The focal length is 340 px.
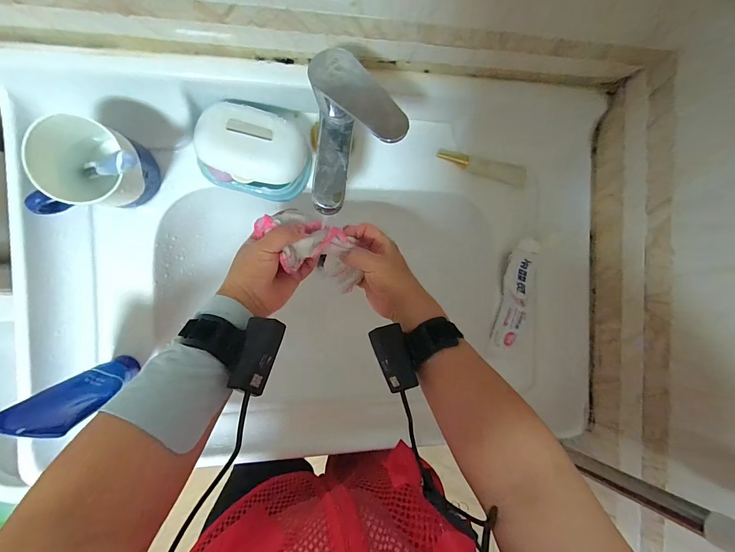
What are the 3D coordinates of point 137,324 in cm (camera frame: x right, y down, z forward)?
(-29.3, 6.2, 43.8)

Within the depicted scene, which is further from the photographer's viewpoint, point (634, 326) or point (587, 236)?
point (587, 236)

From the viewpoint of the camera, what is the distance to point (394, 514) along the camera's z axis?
1.082ft

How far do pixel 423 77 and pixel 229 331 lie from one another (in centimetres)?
36.5

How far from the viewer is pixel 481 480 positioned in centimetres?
31.2

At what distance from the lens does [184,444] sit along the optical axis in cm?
28.5

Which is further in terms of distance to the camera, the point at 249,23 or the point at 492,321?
the point at 492,321

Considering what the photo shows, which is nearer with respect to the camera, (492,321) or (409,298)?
(409,298)

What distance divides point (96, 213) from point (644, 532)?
77.7 cm

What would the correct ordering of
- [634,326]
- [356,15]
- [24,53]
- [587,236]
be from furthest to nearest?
[587,236] → [634,326] → [24,53] → [356,15]

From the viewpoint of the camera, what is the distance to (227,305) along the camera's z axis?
0.353 m

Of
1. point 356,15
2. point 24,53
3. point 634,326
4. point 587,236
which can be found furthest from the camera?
point 587,236

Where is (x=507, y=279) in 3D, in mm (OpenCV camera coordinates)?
(204, 5, 501)

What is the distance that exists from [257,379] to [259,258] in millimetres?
130

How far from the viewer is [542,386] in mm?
519

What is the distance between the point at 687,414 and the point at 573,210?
0.910 ft

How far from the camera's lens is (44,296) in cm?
39.1

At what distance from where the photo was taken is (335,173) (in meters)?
0.354

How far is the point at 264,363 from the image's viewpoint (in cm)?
32.2

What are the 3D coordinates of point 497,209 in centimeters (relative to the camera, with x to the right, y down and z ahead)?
(19.0, -9.6, 50.3)

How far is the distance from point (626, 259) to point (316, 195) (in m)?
0.396

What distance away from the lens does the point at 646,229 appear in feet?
1.353

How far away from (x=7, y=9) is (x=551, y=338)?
0.724 m
